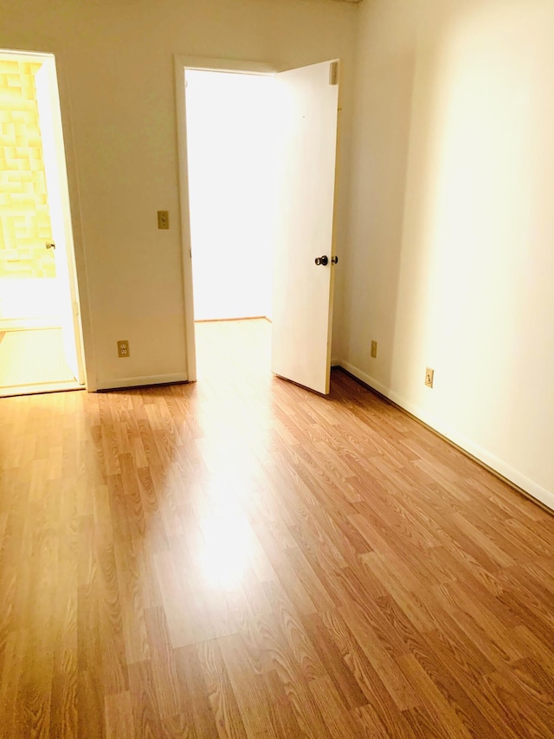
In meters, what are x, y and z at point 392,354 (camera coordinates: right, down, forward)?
(0.76, -0.10, 3.49)

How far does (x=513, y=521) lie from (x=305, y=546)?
0.90 m

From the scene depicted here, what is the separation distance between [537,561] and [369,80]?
121 inches

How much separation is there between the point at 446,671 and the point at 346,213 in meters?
3.11

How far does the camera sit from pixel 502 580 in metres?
1.88

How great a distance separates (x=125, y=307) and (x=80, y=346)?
1.35 ft

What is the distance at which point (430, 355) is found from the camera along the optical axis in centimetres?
309

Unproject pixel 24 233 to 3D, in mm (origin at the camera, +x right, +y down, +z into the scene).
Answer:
(-2385, -1285, 5008)

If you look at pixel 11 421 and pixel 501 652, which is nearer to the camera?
pixel 501 652

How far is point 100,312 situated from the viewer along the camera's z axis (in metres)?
3.50

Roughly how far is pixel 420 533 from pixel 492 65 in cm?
211

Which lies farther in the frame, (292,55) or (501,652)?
(292,55)

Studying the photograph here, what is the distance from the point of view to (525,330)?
2373 millimetres

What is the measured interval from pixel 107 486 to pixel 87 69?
7.87ft

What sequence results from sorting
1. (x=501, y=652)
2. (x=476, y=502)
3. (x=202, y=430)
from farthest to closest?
(x=202, y=430) > (x=476, y=502) > (x=501, y=652)

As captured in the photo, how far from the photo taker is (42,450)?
9.16ft

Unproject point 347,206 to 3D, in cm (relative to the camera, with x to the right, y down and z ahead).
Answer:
(52, -119, 388)

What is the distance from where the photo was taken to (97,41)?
307 cm

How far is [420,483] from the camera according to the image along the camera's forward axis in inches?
99.3

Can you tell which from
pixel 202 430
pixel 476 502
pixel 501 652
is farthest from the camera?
pixel 202 430

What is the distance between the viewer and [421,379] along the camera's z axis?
321 centimetres

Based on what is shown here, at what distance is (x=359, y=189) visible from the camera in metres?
3.73

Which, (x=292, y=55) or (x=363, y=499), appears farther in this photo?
(x=292, y=55)
